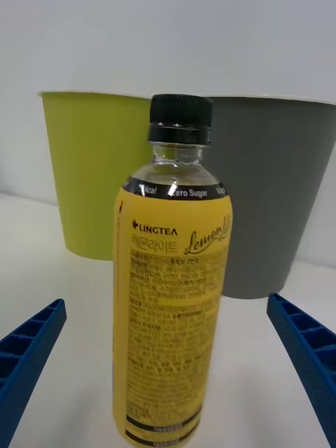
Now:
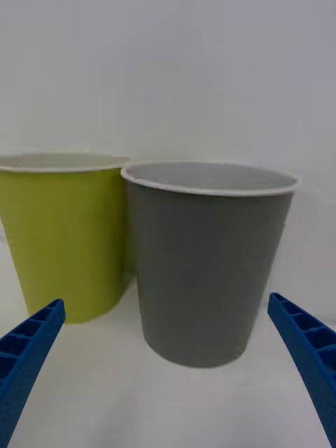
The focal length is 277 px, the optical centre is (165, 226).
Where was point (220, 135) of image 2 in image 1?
[262, 82]
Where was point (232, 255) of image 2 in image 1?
[284, 169]
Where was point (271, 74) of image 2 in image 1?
[321, 16]
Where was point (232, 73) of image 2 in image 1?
[280, 17]
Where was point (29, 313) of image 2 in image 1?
[68, 250]
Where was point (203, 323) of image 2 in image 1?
[248, 246]
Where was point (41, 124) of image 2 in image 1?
[84, 79]
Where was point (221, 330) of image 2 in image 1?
[264, 256]
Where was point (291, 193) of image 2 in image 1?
out of view
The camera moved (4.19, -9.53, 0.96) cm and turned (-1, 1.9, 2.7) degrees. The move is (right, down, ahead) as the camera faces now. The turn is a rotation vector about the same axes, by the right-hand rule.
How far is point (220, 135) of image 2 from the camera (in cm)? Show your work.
In image 1: (262, 82)
Lens distortion: small
Corrected for the turn = (262, 82) rotated by (1, -1.9, -2.7) degrees = (246, 73)
Parallax in y = 73 - 135 = -62 px
Pixels from centre = 73 - 226 = -153 px
Depth = (focal length × move down - pixels from centre × move ahead) / parallax = (277 × (-9.53) - (-153) × 0.96) / (-62) = (-2639.81 - (-146.88)) / (-62) = -2492.93 / (-62) = 40.2 cm
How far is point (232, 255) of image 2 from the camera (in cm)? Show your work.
In image 1: (284, 169)
Lens distortion: small
Corrected for the turn = (284, 169) rotated by (1, -1.9, -2.7) degrees = (271, 159)
Parallax in y = 159 - 255 = -96 px
Pixels from centre = 159 - 226 = -67 px
Depth = (focal length × move down - pixels from centre × move ahead) / parallax = (277 × (-9.53) - (-67) × 0.96) / (-96) = (-2639.81 - (-64.32)) / (-96) = -2575.49 / (-96) = 26.8 cm
